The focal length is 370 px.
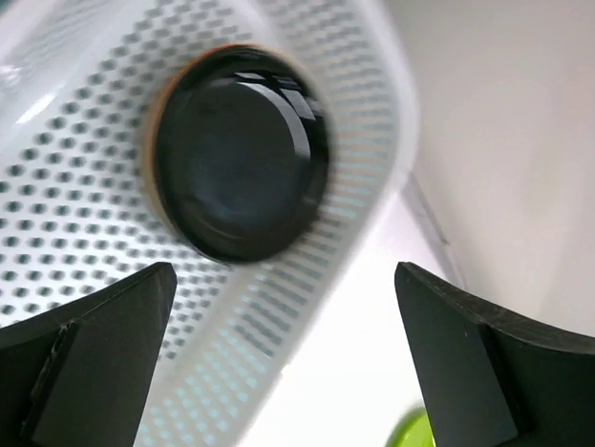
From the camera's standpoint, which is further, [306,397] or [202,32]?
[306,397]

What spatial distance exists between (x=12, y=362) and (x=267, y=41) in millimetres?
281

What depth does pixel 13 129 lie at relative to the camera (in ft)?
0.657

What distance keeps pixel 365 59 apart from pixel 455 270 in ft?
1.354

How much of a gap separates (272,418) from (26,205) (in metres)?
0.300

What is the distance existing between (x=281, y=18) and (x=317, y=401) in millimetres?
385

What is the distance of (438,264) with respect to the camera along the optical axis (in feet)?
1.794

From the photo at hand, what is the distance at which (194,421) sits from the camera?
0.868 ft

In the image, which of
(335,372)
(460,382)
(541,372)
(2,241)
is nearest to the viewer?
(541,372)

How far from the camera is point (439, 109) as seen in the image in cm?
36.8

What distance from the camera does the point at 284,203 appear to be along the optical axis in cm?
28.6

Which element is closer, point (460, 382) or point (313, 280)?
point (460, 382)

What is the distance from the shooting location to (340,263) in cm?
28.5

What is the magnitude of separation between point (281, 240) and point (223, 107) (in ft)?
0.347

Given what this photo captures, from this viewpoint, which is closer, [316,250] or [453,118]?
[316,250]

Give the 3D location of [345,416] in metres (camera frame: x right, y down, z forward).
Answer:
(0.060, 0.243, 0.463)

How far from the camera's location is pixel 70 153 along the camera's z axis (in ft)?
0.729

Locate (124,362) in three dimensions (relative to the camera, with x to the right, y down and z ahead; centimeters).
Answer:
(-5.0, 4.0, 10.7)

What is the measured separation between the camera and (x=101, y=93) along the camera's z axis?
0.226 meters

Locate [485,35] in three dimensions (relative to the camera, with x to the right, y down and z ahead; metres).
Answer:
(0.178, -0.177, 0.352)

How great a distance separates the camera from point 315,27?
273 millimetres

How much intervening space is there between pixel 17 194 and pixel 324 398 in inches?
14.31

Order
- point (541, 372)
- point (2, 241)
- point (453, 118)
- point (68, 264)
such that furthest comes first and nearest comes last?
point (453, 118)
point (68, 264)
point (2, 241)
point (541, 372)
